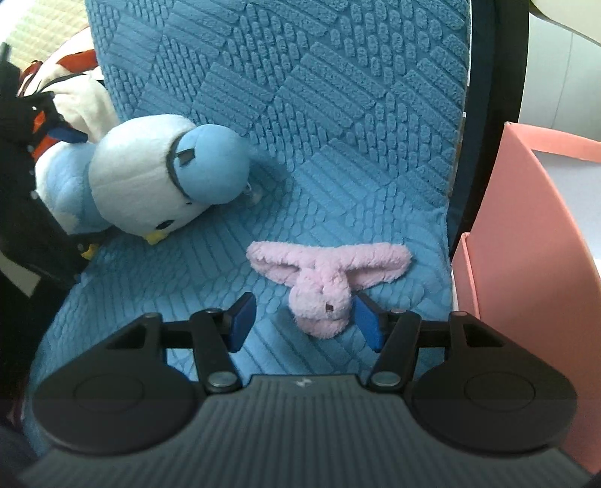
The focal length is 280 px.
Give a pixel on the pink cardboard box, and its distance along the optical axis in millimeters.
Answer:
(526, 244), 94 millimeters

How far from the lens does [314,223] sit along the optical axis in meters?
0.23

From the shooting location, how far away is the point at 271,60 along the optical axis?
0.594 feet

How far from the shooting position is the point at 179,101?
0.22 meters

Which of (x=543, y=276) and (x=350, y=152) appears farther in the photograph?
(x=350, y=152)

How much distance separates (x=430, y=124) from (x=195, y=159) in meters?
0.17

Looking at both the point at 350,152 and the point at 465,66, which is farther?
the point at 350,152

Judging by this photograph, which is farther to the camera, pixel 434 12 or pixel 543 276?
pixel 434 12

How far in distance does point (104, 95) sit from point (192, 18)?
0.21 metres

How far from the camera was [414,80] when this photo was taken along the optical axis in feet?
0.53

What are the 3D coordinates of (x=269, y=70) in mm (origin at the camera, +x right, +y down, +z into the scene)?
(-30, -127, 186)

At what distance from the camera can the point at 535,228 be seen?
0.283ft

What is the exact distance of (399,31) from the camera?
14.1 cm

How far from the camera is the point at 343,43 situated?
0.530 ft

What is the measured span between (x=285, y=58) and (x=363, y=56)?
5.7 centimetres

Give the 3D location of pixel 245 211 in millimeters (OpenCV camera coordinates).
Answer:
(-57, -21, 250)

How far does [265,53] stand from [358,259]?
0.17 m

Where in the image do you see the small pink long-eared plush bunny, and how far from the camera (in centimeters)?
(327,282), 16.0 centimeters

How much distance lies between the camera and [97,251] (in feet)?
0.81
